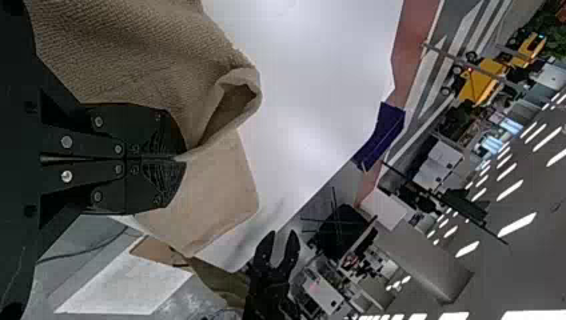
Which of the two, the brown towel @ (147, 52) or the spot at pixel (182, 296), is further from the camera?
the spot at pixel (182, 296)
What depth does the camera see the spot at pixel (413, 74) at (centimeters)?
Looks like 364.7 cm.
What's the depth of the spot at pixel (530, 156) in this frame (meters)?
6.470 m from the camera.
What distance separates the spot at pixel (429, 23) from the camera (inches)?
Roughly 119.2 in.
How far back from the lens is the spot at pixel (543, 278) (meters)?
It's roughly 3.724 m from the lens.
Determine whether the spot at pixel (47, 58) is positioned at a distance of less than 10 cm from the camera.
No
